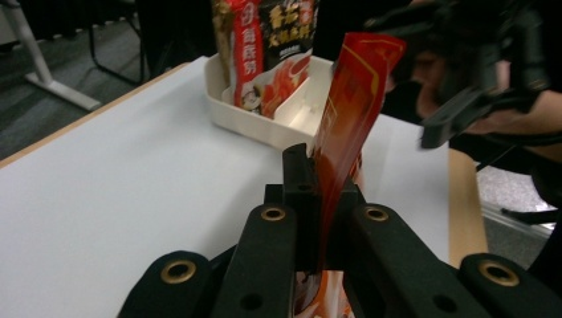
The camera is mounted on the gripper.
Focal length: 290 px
[request] Find the depth of the spot at pixel column 391, row 160. Use a full sentence.
[reply] Measured from the camera, the spot at pixel column 391, row 160 is 427 mm away.
[request] Looking at this photo, what's the depth of the spot at pixel column 117, row 190? Use a full sentence.
[reply] Seen from the camera, the spot at pixel column 117, row 190 lies at a depth of 325 mm.
[request] Can you tell if the spot at pixel column 241, row 149 is closer to the camera than the spot at pixel column 119, row 252? Answer yes or no.
[reply] no
